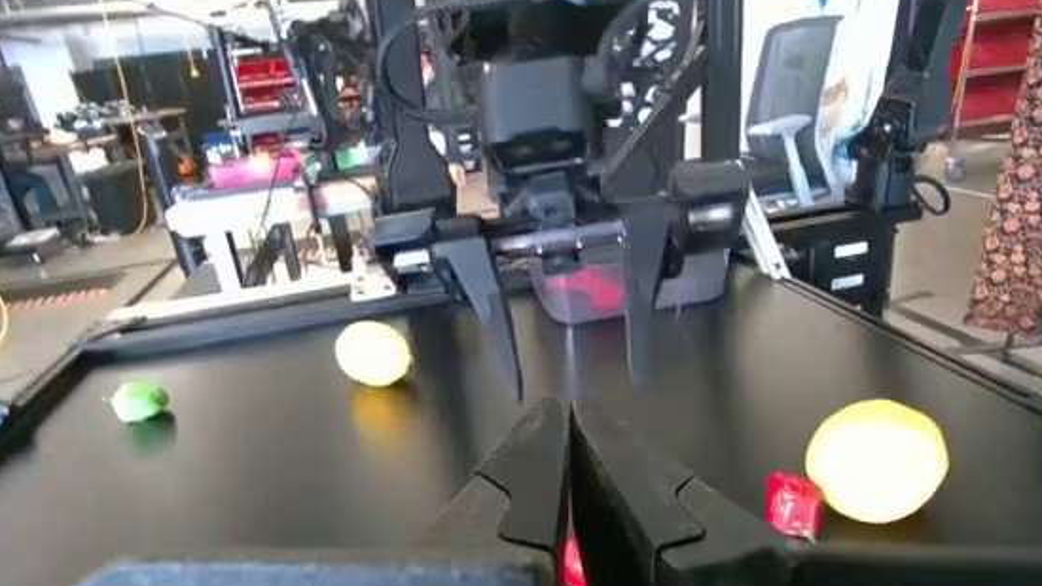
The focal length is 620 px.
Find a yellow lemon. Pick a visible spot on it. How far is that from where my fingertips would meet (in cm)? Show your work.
Where the fingertips would meet: pixel (572, 429), depth ≈ 11.0 cm
Yellow lemon: pixel (876, 452), depth ≈ 29.9 cm
Ahead = object depth − fingertip depth = 29.9 − 11.0 = 18.9 cm
Right of the fingertips ≈ 16.7 cm
Down from the fingertips ≈ 4.5 cm
Distance = √(ahead² + right² + down²) = √(18.9² + 16.7² + 4.5²) = 25.6 cm
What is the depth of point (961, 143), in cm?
399.5
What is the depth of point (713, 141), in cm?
69.1
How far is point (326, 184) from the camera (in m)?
1.571
